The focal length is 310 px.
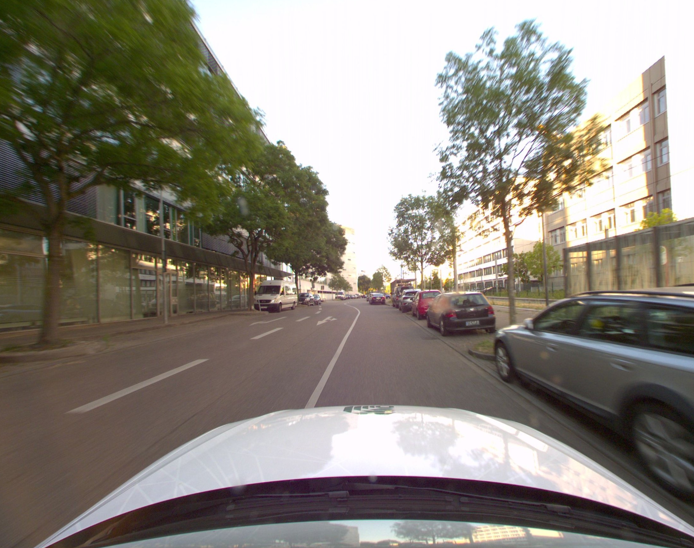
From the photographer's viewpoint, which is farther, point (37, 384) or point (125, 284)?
point (125, 284)

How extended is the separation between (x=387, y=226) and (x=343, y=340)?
10888 mm

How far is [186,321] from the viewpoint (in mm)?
15601

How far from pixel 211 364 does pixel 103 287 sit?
462 inches

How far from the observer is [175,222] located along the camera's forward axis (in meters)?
20.0

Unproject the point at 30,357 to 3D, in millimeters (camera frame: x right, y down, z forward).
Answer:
(-6894, 1815, 7116)

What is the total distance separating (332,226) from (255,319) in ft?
60.7

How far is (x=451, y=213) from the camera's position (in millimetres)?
8595

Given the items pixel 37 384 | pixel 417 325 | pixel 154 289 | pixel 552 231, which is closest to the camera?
pixel 37 384

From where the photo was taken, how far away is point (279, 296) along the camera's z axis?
23895mm

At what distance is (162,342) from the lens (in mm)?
9869

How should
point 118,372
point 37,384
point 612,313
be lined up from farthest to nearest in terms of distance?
point 118,372, point 37,384, point 612,313

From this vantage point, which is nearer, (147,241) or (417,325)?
(417,325)

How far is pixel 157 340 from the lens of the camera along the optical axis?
10.2m

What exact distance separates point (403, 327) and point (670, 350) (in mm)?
10998

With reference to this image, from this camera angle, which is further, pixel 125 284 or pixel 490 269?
pixel 490 269

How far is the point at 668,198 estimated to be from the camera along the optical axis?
27.3 meters

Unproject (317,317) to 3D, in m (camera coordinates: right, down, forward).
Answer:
(-1.73, 2.60, 18.65)

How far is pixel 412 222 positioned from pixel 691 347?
1651 centimetres

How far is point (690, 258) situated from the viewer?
6.48 m

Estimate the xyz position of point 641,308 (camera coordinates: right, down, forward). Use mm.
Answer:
(2589, 298, 2545)

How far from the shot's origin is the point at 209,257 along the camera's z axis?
70.6ft

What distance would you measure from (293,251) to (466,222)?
40.8ft
